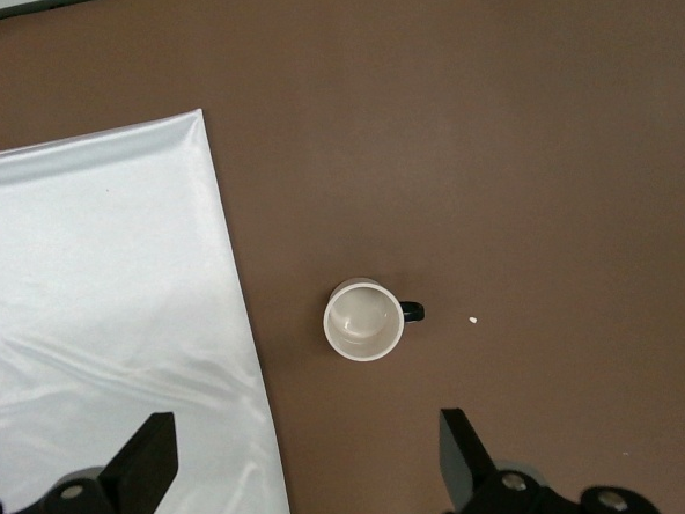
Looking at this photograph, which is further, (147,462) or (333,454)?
(333,454)

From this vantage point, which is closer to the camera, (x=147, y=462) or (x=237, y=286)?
(x=147, y=462)

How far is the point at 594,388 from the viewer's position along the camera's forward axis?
0.631 meters

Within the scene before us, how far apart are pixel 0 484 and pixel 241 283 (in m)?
0.447

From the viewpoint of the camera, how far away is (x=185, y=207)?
60.0 centimetres

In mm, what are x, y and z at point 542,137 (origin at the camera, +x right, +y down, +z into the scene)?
(269, -161, 601)

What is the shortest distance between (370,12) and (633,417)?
0.669m

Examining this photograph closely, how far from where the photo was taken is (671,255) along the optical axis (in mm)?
616

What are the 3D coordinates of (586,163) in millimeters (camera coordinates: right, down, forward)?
(330, -126, 605)

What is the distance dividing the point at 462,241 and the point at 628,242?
0.231 meters

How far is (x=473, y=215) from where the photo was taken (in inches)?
23.98

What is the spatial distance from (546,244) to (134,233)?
0.561 meters

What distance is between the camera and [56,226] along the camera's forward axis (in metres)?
0.599

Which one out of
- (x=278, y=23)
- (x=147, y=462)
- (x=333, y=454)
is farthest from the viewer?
(x=333, y=454)

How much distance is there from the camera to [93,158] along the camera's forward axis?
592 millimetres

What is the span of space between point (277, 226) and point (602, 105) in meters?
0.467

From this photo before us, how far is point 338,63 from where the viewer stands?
59.1cm

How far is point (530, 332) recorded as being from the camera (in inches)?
24.53

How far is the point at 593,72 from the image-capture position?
59.5cm

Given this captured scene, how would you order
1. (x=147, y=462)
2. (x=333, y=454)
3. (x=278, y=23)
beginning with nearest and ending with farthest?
(x=147, y=462), (x=278, y=23), (x=333, y=454)

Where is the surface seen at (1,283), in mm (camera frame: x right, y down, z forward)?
(-467, 36, 603)

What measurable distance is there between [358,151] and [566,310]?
36.2cm

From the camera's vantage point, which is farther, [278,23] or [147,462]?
[278,23]
